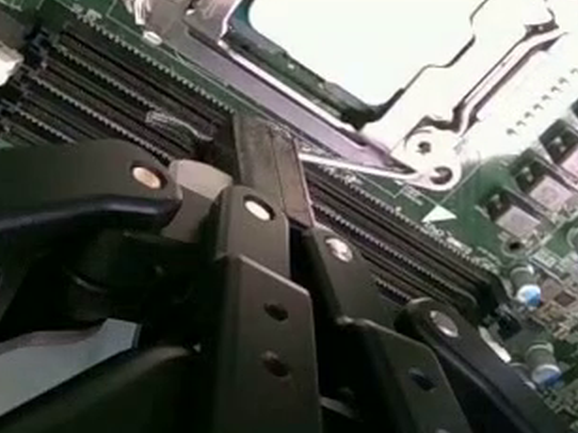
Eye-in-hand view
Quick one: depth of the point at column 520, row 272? Close to 21.0 centimetres.
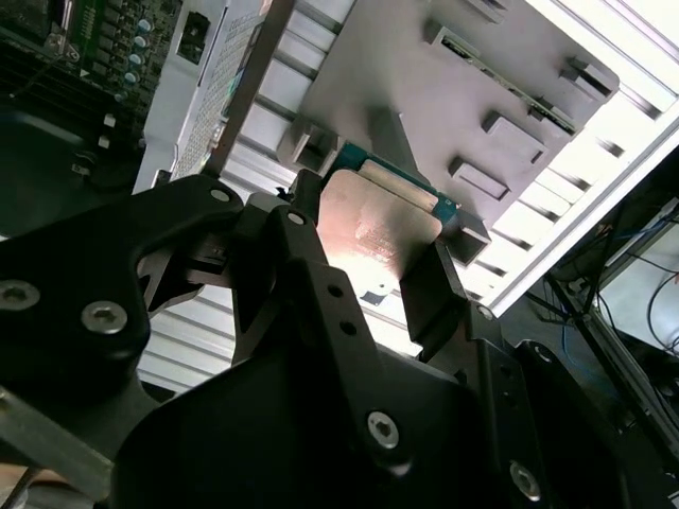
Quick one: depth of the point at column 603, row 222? Close to 135.5 centimetres.
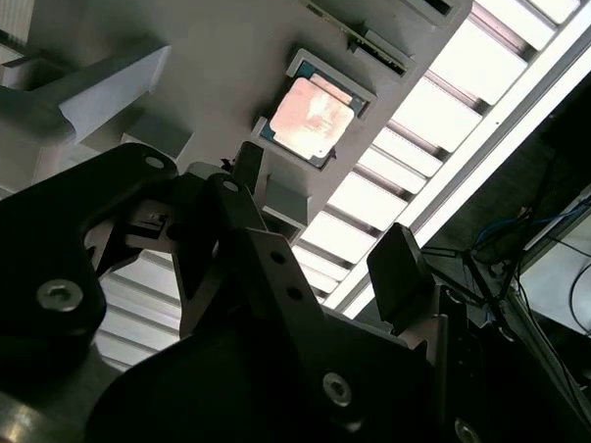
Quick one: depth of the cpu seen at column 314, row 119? Close to 24.4 centimetres.
